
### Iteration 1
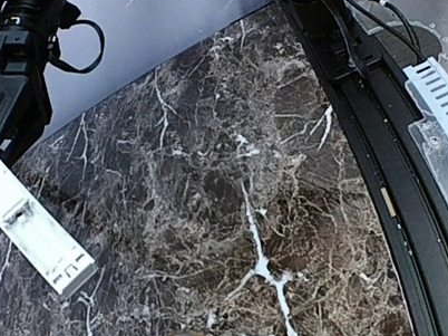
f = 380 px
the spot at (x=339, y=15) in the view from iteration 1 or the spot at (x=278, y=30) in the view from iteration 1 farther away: spot at (x=278, y=30) in the view from iteration 1
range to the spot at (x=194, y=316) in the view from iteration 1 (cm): 34.1

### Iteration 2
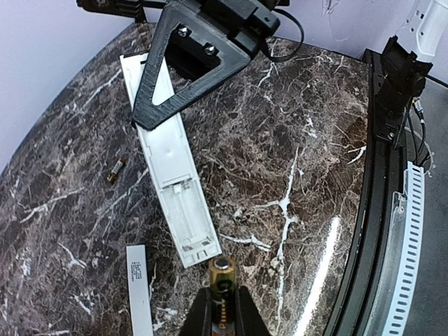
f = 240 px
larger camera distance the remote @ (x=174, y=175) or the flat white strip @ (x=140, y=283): flat white strip

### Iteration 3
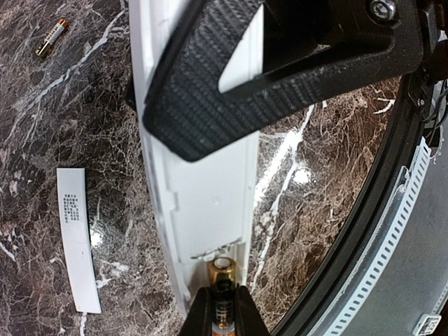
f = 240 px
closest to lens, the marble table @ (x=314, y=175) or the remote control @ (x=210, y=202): remote control
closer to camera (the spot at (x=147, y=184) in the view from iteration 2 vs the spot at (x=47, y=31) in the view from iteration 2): spot at (x=147, y=184) in the view from iteration 2

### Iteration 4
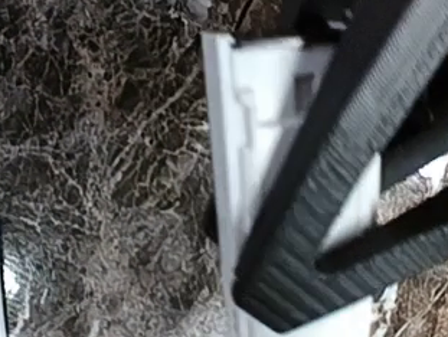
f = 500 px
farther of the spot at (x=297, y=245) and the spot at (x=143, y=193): spot at (x=143, y=193)
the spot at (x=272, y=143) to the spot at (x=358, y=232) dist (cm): 2.5
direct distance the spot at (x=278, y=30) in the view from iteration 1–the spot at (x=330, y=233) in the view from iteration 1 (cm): 32.1
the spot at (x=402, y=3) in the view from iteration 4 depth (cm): 6.4
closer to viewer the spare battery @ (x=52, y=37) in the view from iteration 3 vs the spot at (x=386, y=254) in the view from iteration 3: spare battery @ (x=52, y=37) in the view from iteration 3
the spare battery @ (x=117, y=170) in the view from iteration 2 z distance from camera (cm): 37.4
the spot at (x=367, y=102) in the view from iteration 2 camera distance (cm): 40.8
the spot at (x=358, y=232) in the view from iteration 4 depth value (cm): 8.9
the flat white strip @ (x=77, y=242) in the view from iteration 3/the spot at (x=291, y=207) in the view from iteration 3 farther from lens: spot at (x=291, y=207) in the view from iteration 3
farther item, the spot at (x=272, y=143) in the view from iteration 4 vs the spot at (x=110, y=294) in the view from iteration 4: spot at (x=110, y=294) in the view from iteration 4
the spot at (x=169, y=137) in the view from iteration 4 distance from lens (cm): 20.3
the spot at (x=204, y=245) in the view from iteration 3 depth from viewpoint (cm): 7.3
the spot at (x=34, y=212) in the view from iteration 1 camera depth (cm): 21.4
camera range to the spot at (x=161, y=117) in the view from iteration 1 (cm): 54.6
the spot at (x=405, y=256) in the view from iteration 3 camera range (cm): 28.5
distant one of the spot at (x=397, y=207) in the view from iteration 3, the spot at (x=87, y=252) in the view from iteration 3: spot at (x=397, y=207) in the view from iteration 3
